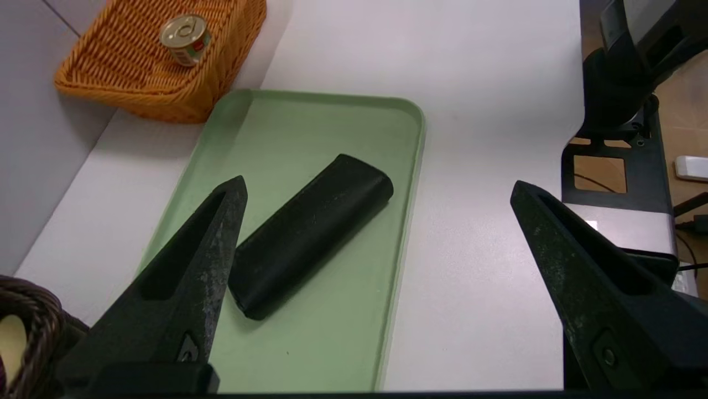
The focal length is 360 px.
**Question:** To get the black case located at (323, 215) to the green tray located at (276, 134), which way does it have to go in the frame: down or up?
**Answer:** up

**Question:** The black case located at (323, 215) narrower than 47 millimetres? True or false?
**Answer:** false

